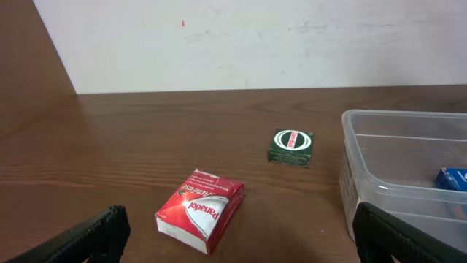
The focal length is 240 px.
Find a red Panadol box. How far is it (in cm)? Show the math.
Pixel: (193, 215)
Endpoints: (180, 239), (216, 176)
Span in the image = √((216 − 180)² + (239 − 176)²) = 73 px
Physical span ≈ 8.2 cm
Distance from the camera = focal length × physical span ÷ span in the image = 240 × 8.2 ÷ 73 = 27.0 cm
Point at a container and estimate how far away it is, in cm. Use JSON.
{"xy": [404, 143], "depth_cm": 30.3}
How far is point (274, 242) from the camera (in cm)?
25.8
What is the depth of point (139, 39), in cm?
58.3
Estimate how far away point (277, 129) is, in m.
0.40
